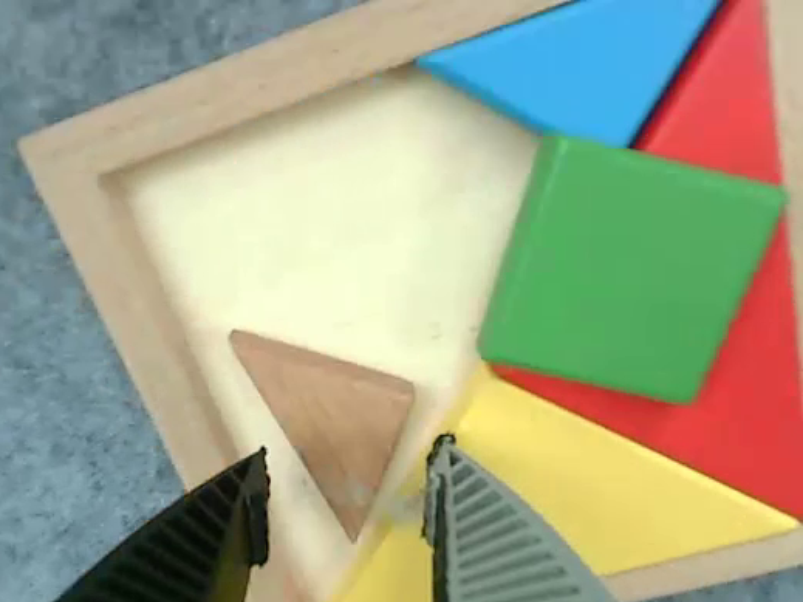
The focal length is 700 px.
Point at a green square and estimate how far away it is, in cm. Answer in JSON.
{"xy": [633, 263], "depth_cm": 10.8}
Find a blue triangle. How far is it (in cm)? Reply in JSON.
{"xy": [587, 64], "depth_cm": 10.4}
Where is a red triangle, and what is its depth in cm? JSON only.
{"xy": [741, 403], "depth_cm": 12.3}
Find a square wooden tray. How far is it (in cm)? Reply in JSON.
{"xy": [78, 203], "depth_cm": 11.7}
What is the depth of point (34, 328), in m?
0.134
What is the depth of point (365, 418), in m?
0.129
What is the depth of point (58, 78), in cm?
11.7
